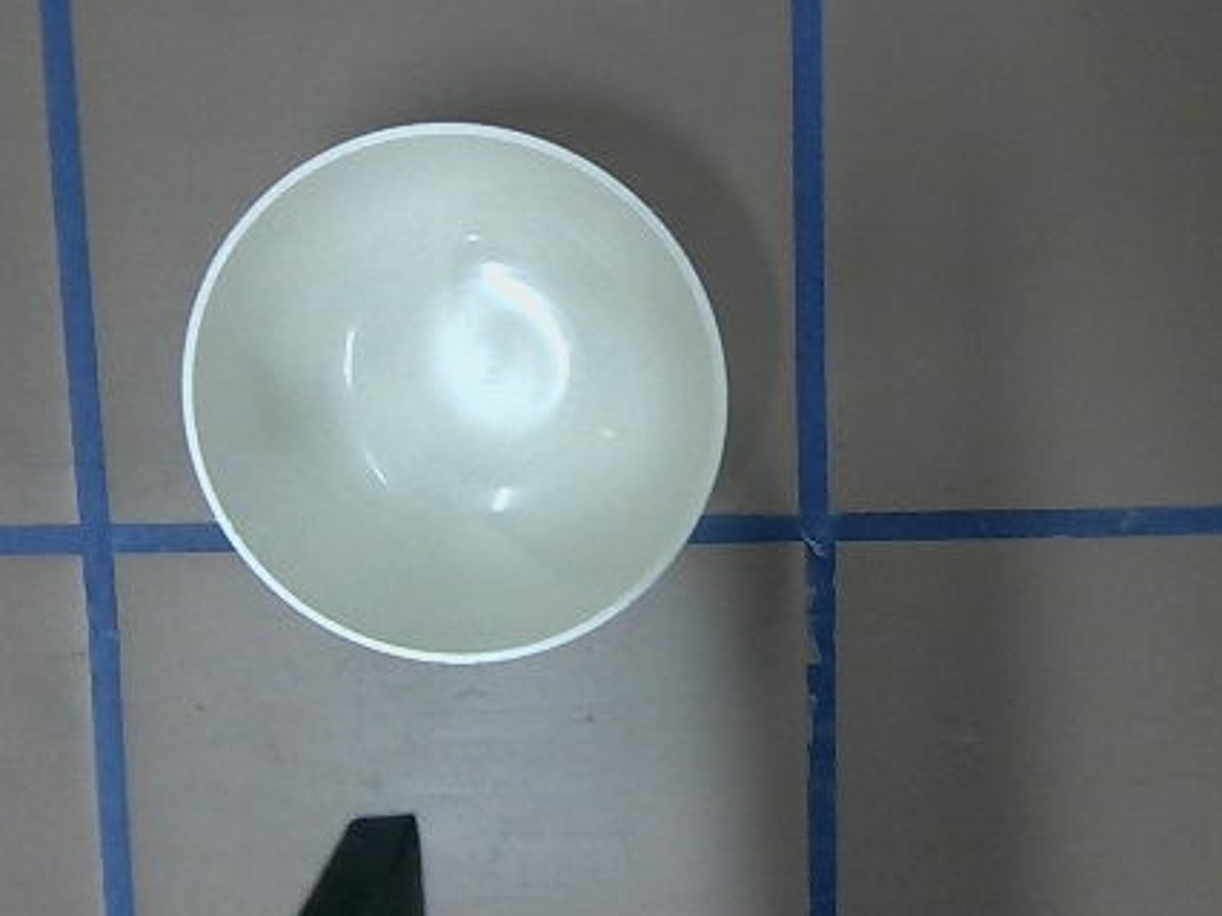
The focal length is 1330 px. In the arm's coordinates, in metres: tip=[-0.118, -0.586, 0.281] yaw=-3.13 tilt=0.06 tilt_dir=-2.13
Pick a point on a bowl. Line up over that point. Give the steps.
Bowl: at (459, 382)
Spot straight below the gripper: (733, 477)
Offset right in the image: about -0.090 m
Offset up in the image: about 0.035 m
Image right, in the arm's axes = (cos(yaw), sin(yaw)) = (cos(-3.13), sin(-3.13)) = (-1.000, -0.012)
Image up, in the arm's axes = (-sin(yaw), cos(yaw)) = (0.012, -1.000)
Move = offset right * image right + offset up * image up = -0.090 * (-1.000, -0.012) + 0.035 * (0.012, -1.000) = (0.090, -0.034) m
Goal = tip + move = (-0.118, -0.586) + (0.090, -0.034) = (-0.028, -0.620) m
Distance to move = sqrt(0.090^2 + (-0.034)^2) = 0.096 m
Already lined up (within 0.02 m)? 0.096 >= 0.02, so no
